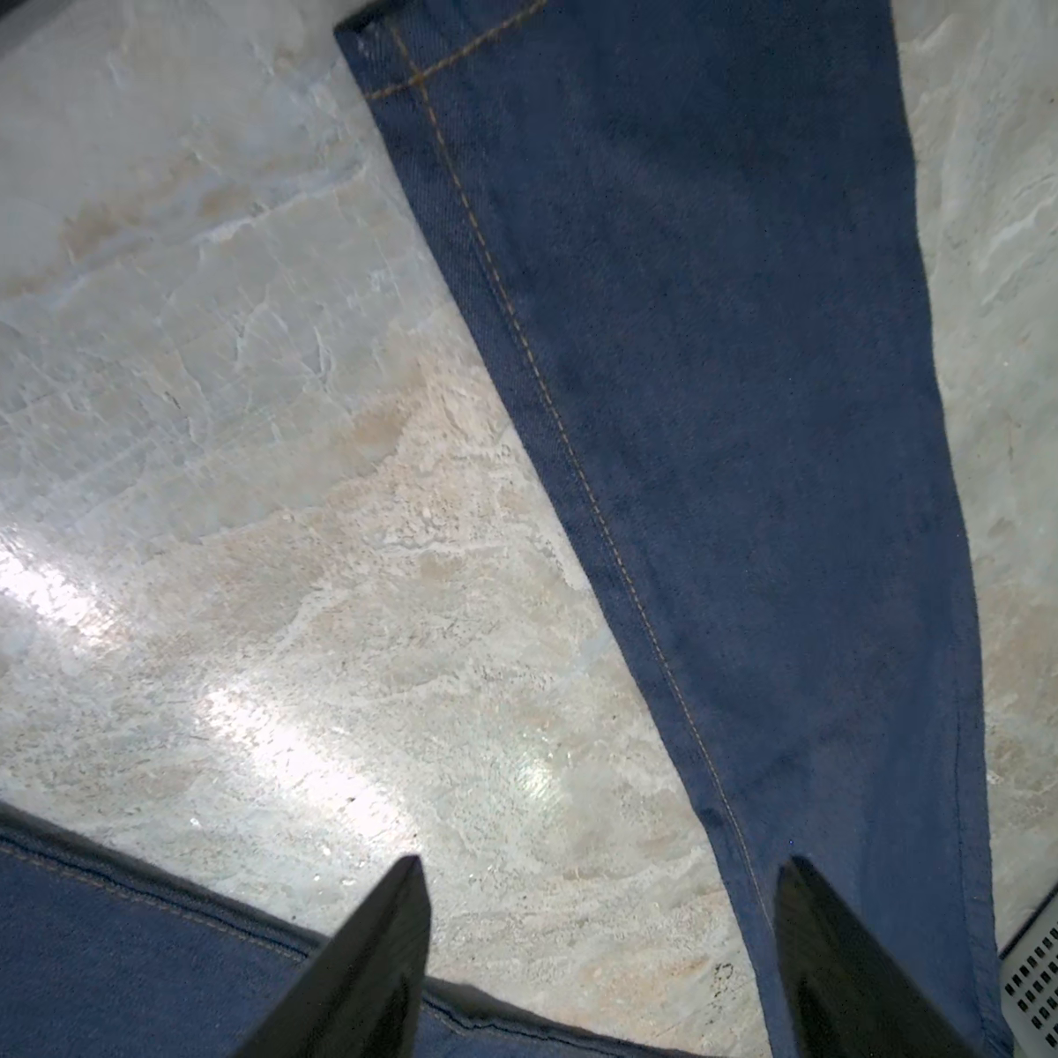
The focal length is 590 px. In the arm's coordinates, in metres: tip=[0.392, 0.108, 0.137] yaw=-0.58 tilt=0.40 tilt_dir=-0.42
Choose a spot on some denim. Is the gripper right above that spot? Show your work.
Denim: pixel (651, 163)
Going straight down, the gripper lands at: (462, 555)
Gap right in the picture ~ 0.066 m
Gap up in the picture ~ 0.111 m
Picture right, in the arm's axes = (cos(yaw), sin(yaw)) = (cos(-0.58), sin(-0.58)) = (0.836, -0.548)
Picture up, in the arm's axes = (-sin(yaw), cos(yaw)) = (0.548, 0.836)
Move = gap right * picture right + gap up * picture up = 0.066 * (0.836, -0.548) + 0.111 * (0.548, 0.836) = (0.116, 0.057) m
Target = tip + move = (0.392, 0.108) + (0.116, 0.057) = (0.508, 0.165) m
Distance to move = sqrt(0.116**2 + 0.057**2) = 0.129 m
Lined up (within 0.02 m)? 0.129 >= 0.02, so no
